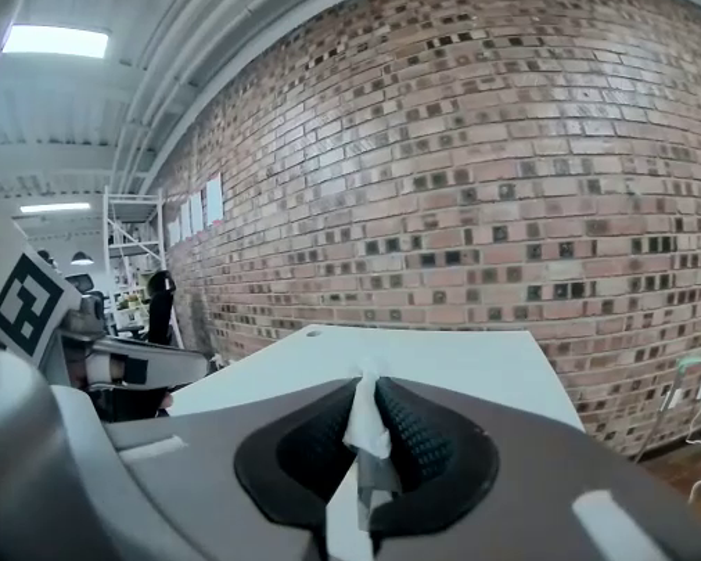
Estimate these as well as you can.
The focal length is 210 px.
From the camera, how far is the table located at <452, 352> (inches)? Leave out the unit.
18.7
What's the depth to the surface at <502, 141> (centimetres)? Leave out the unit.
44.4
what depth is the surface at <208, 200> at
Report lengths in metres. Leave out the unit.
1.259
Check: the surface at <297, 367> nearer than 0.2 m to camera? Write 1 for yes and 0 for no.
0
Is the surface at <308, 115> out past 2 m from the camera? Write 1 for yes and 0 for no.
0
